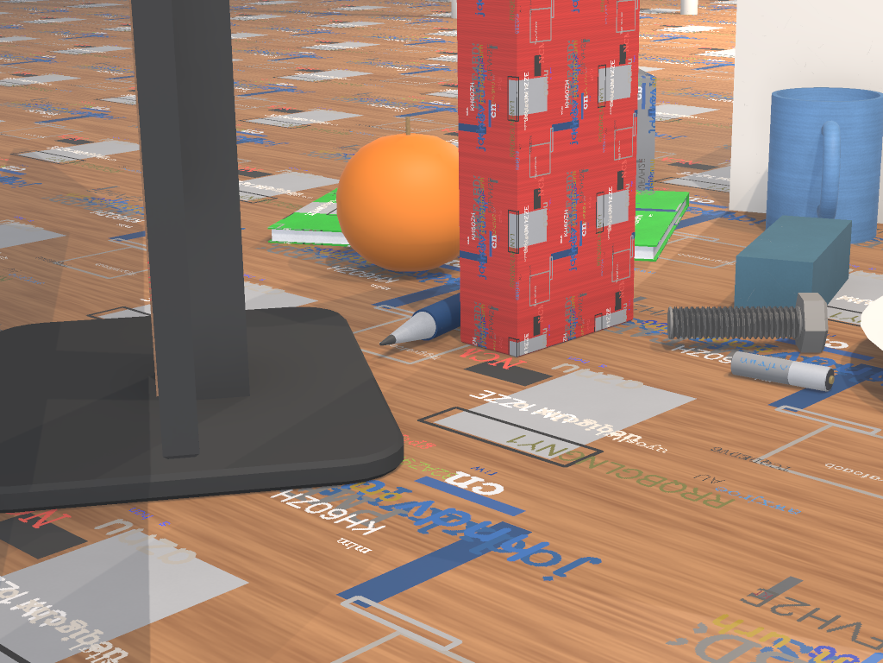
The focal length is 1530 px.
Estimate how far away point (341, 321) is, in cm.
73.6
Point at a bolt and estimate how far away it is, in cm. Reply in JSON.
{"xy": [756, 322], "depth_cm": 70.8}
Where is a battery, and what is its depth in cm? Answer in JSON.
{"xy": [782, 371], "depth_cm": 66.1}
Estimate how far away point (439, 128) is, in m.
1.384
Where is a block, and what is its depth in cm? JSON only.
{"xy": [793, 262], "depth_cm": 74.5}
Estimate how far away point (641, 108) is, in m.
1.065
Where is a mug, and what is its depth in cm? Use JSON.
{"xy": [826, 156], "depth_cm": 87.2}
